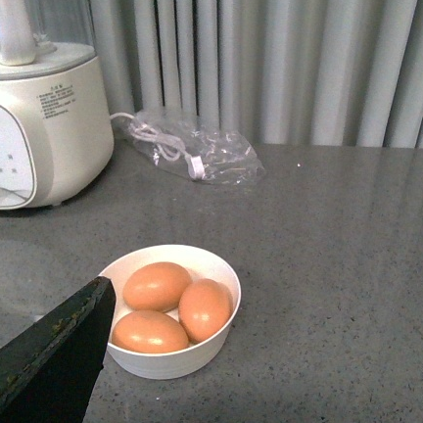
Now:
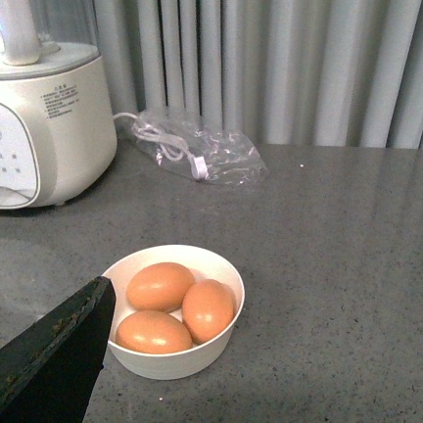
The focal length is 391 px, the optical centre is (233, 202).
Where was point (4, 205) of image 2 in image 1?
[0, 205]
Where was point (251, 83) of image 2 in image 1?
[247, 83]
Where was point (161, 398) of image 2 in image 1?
[157, 397]
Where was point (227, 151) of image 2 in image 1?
[224, 150]
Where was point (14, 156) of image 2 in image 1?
[10, 156]
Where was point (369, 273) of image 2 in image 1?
[366, 272]
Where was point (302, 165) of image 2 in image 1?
[299, 165]
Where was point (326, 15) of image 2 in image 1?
[322, 14]
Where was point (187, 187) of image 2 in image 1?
[184, 187]
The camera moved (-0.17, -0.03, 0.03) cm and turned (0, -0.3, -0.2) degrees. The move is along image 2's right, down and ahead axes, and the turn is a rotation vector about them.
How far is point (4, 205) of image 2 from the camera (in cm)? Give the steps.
Same point in image 1: (0, 205)
Lens distortion: small
With the camera's turn undone = (0, 205) rotated by (0, 0.3, 0.2) degrees = (3, 204)
Disparity in x = 3 − 4 = -1 px, too small to triangulate
Depth by eye ≈ 45.2 cm
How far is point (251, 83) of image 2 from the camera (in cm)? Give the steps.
Same point in image 1: (247, 83)
Lens distortion: small
With the camera's turn undone = (247, 83) rotated by (0, 0.3, 0.2) degrees = (249, 83)
Disparity in x = 249 − 251 = -2 px, too small to triangulate
Depth by eye ≈ 66.7 cm
